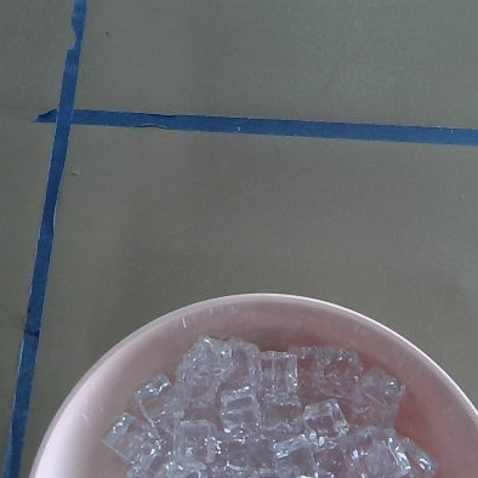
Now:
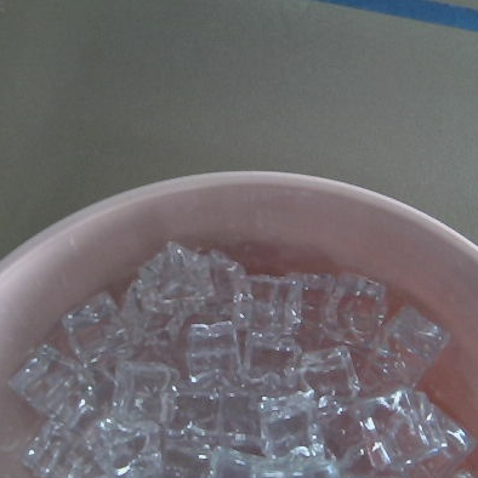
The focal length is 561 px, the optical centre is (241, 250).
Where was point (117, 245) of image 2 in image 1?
[164, 345]
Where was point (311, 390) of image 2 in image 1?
[313, 432]
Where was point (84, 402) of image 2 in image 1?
[153, 451]
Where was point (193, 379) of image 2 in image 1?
[226, 430]
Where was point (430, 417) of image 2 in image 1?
[398, 448]
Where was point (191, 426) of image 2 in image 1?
[228, 464]
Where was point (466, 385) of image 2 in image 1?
[421, 422]
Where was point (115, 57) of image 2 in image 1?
[158, 197]
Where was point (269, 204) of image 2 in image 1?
[258, 311]
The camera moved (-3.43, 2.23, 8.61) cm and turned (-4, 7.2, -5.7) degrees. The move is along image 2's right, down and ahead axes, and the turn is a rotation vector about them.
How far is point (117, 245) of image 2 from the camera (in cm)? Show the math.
Match in image 1: (164, 345)
Lens distortion: small
Corrected for the turn = (164, 345) rotated by (4, -7.2, 5.7) degrees = (84, 295)
Parallax in y = 295 − 245 = 50 px
Pixels from centre = 295 − 250 = 45 px
Depth = (focal length × move down − pixels from centre × move ahead) ÷ parallax = (561 × 2.23 − 45 × 8.61) ÷ 50 = (1251.03 − 387.45) ÷ 50 = 863.58 ÷ 50 = 17.3 cm
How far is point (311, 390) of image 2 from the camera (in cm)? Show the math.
Match in image 1: (313, 432)
Lens distortion: small
Corrected for the turn = (313, 432) rotated by (4, -7.2, 5.7) degrees = (225, 391)
Parallax in x = 225 − 311 = -86 px
Pixels from centre = 225 − 241 = -16 px
Depth = (focal length × move right − pixels from centre × move ahead) ÷ parallax = (561 × (-3.43) − (-16) × 8.61) ÷ (-86) = (-1924.23 − (-137.76)) ÷ (-86) = -1786.47 ÷ (-86) = 20.8 cm
